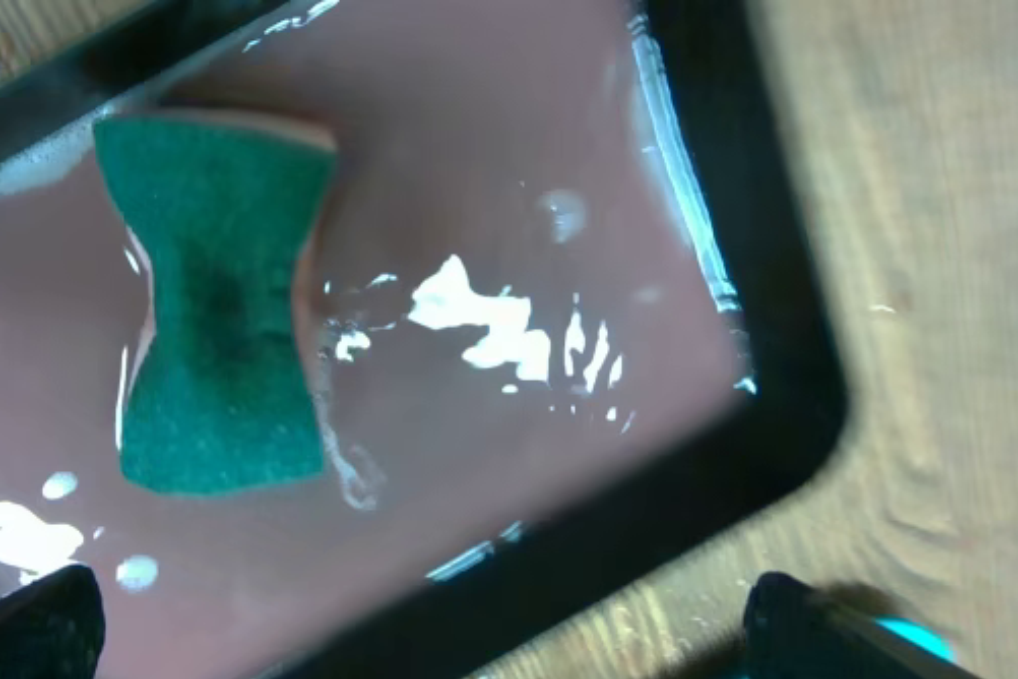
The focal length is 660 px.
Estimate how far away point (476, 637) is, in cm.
20.0
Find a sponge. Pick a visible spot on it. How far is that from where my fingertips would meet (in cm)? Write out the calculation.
Where the fingertips would meet: pixel (417, 602), depth ≈ 9.5 cm
Sponge: pixel (214, 183), depth ≈ 14.5 cm
Forward = object depth − fingertip depth = 14.5 − 9.5 = 5.0 cm
Right of the fingertips ≈ -4.5 cm
Down from the fingertips ≈ -7.4 cm
Total distance = √(forward² + right² + down²) = √(5.0² + (-4.5)² + (-7.4)²) = 10.0 cm
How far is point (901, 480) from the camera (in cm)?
25.5
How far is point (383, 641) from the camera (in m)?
0.215
